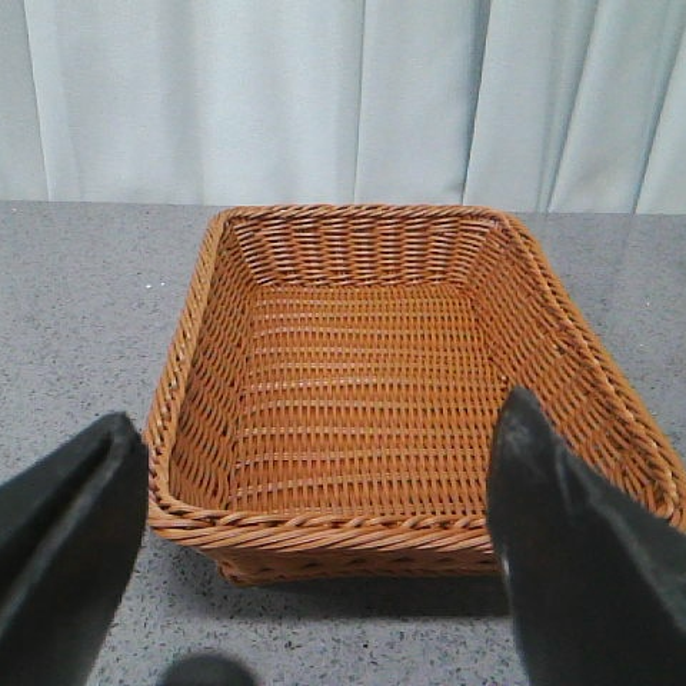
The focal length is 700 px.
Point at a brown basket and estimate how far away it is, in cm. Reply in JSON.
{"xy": [418, 530], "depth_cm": 27.9}
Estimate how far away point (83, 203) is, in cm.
73.0
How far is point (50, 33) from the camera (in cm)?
63.9
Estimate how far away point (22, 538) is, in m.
0.075
